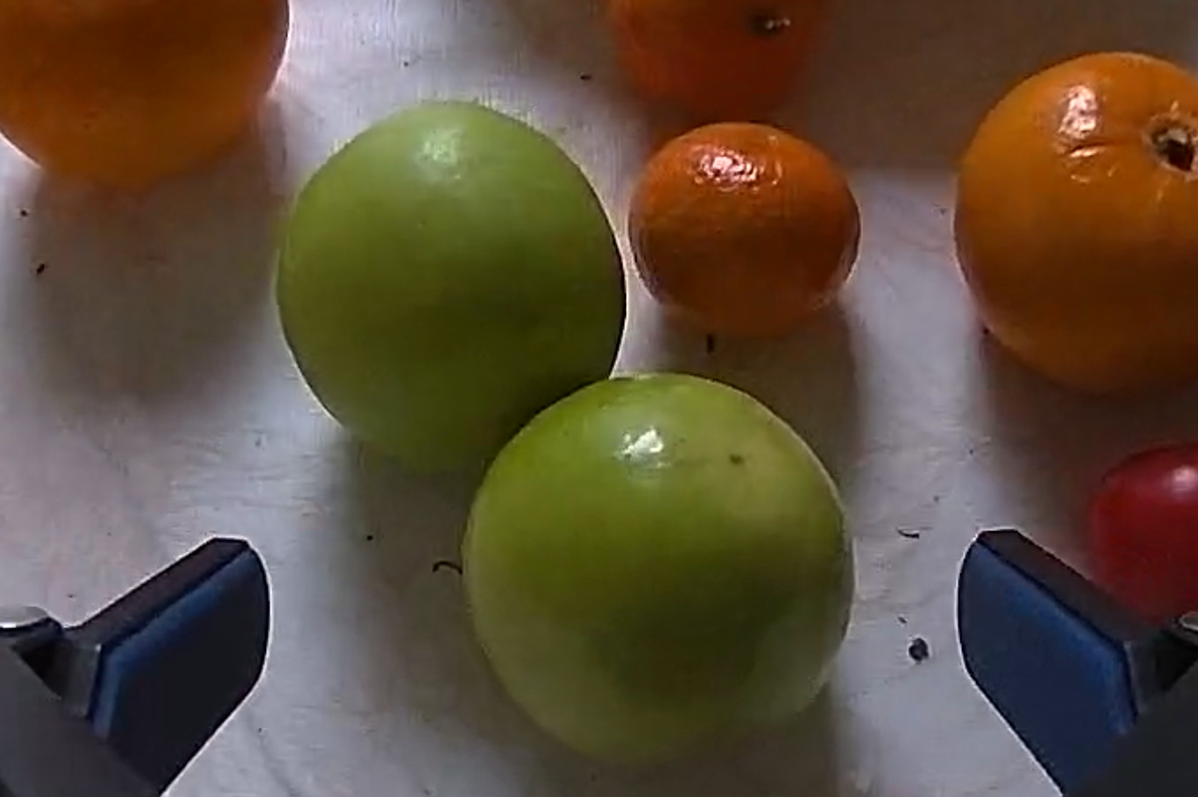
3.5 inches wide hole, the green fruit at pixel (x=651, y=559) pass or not yes
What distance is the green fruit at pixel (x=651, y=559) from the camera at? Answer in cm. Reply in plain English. The green fruit at pixel (x=651, y=559) appears at a camera distance of 15.5 centimeters.
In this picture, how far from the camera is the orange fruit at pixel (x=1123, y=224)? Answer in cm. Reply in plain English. In camera coordinates, the orange fruit at pixel (x=1123, y=224) has a depth of 18.8 centimeters.
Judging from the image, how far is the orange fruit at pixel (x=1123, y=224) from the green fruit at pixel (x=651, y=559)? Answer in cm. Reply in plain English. A string stretched from the orange fruit at pixel (x=1123, y=224) to the green fruit at pixel (x=651, y=559) would measure 8.9 centimeters.
